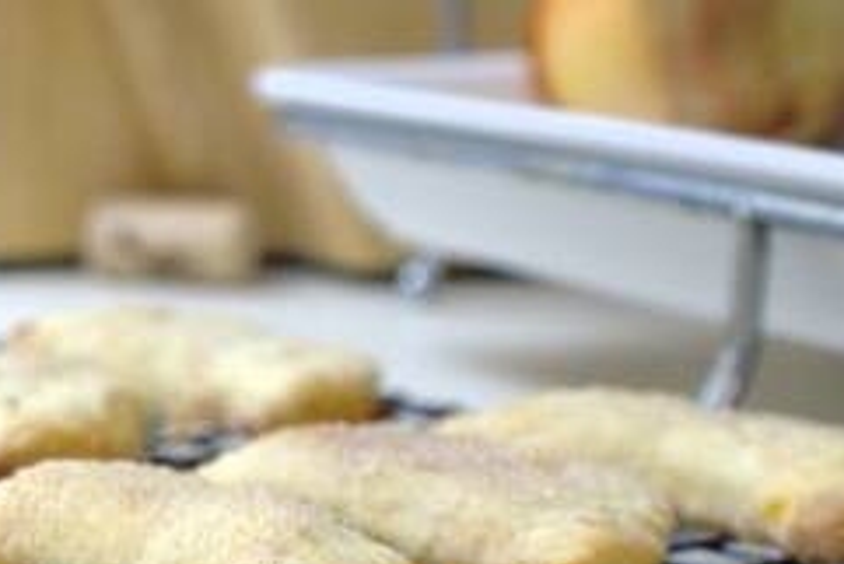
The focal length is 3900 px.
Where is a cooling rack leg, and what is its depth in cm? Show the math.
Pixel: (740, 320)
Opposite edges: (723, 408), (761, 222)
Size in the image = sqrt((761 - 723)^2 + (408 - 222)^2) = 190 px
Real size: about 3.9 cm
Depth = focal length * real size / size in the image = 3900 * 3.9 / 190 = 80.1 cm
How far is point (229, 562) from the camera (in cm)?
63.7
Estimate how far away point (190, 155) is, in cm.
105.3
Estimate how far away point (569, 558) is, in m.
0.65
